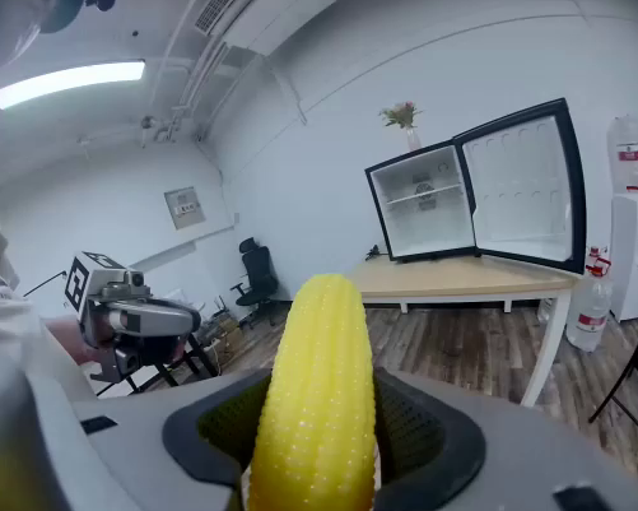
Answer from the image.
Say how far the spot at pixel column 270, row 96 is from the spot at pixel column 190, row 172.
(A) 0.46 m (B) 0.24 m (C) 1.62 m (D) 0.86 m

C

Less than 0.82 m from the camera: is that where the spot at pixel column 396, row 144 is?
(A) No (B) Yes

A

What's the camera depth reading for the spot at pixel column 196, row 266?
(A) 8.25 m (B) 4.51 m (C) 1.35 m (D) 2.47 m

D

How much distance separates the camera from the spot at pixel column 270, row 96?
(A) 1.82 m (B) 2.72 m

A

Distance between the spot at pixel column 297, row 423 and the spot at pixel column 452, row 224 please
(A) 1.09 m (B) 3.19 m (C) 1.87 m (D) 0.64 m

A

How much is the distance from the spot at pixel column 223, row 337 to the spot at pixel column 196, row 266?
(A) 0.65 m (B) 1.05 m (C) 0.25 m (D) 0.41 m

B

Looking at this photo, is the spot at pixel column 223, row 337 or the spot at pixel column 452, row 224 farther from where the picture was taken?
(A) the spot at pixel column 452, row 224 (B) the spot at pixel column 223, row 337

B

